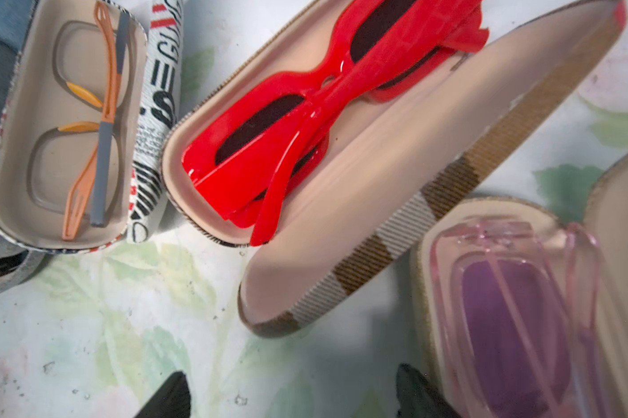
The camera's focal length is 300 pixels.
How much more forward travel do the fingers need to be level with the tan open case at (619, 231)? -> 1.5 inches.
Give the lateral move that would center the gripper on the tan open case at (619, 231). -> Right 4.9 inches.
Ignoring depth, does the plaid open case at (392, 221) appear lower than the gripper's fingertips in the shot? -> No.
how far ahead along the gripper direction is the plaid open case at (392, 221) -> 0.3 inches.
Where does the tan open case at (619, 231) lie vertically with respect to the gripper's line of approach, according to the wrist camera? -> Up 1.2 inches.
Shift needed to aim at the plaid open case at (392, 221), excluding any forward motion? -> Right 1.0 inches and up 1.9 inches.
